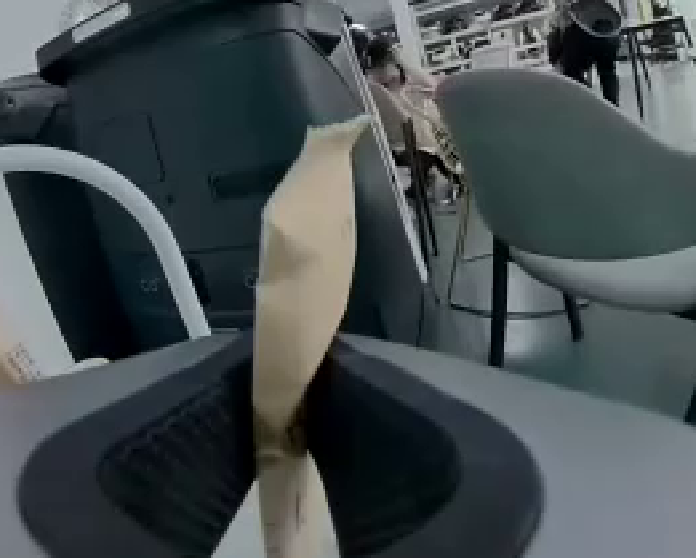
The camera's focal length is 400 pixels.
Estimate the distance between the camera and the chair @ x=606, y=182. Reply in plain English.
0.430 meters from the camera.

Who's closer to the camera, the point at x=294, y=369 or the point at x=401, y=332? Reply in plain English.
The closer one is the point at x=294, y=369.

Looking at this photo, what's the depth of the point at x=257, y=476? Reply in plain English.
The depth is 0.113 meters.

